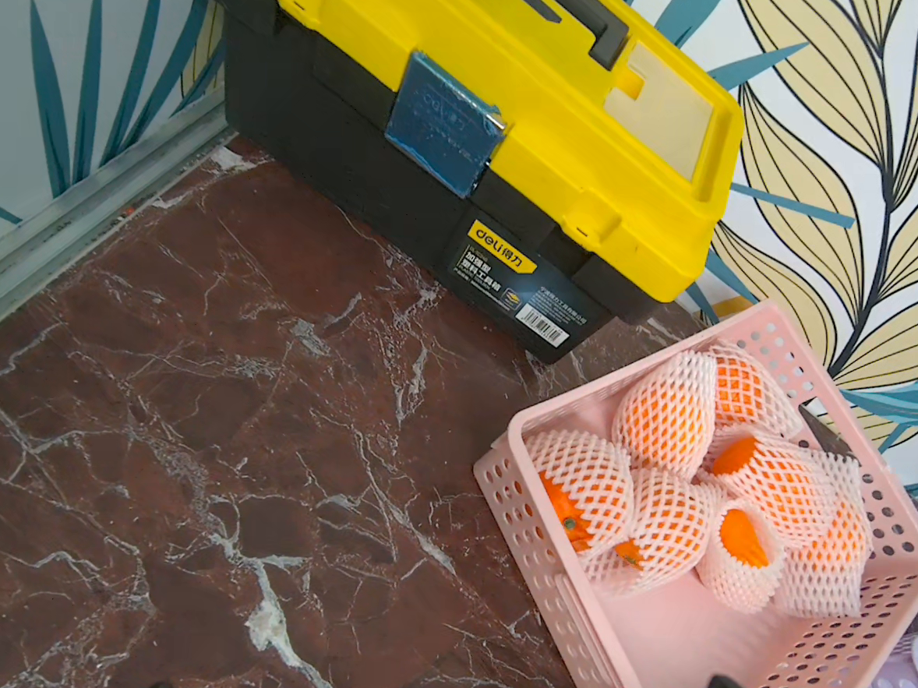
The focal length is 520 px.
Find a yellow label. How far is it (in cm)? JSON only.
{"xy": [490, 241], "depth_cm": 37.8}
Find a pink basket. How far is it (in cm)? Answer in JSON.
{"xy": [646, 647], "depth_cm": 39.2}
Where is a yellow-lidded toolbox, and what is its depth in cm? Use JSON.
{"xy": [453, 82], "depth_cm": 29.9}
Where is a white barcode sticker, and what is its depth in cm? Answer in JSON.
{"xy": [537, 322], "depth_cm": 41.6}
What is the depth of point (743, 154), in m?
0.469
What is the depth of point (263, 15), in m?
0.316
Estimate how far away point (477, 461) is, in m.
0.382
